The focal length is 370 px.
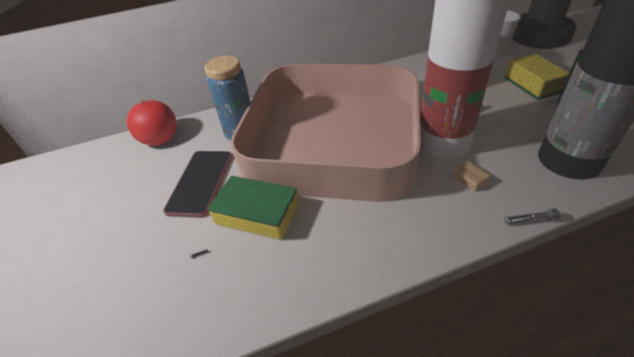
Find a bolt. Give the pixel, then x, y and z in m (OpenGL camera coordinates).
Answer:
(532, 217), at (0.284, -0.051, -0.489)

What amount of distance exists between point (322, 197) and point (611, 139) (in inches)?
15.57

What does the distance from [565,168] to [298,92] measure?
0.489 m

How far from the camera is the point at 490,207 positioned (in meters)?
0.520

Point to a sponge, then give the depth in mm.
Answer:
[536,76], 678 mm

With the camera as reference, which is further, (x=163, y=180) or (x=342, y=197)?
(x=163, y=180)

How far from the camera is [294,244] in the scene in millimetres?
502

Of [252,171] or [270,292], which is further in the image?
[252,171]

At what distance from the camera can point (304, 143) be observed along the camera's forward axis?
65.1 centimetres

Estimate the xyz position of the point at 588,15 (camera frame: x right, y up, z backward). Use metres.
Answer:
(0.680, 0.407, -0.929)

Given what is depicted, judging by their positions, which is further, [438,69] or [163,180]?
[163,180]

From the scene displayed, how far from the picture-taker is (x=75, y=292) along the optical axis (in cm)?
47.6

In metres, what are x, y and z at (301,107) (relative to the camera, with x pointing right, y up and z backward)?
(-0.030, 0.141, -0.733)

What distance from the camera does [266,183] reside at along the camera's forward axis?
542 millimetres

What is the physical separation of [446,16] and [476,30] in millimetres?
41

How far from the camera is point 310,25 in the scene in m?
1.062

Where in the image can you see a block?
(470, 176)

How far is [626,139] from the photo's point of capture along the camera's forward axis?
596 mm

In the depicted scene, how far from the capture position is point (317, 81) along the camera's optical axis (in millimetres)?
744

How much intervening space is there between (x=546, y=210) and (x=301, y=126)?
411 millimetres
